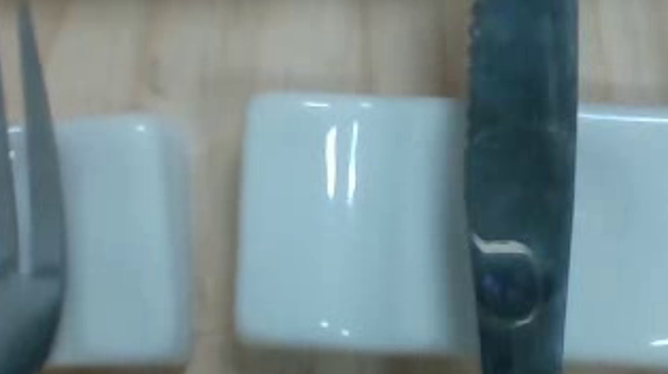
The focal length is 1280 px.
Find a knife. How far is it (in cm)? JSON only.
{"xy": [520, 105], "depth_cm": 18.0}
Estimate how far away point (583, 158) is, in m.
0.22
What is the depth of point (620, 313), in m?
0.23
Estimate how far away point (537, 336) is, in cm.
18.2
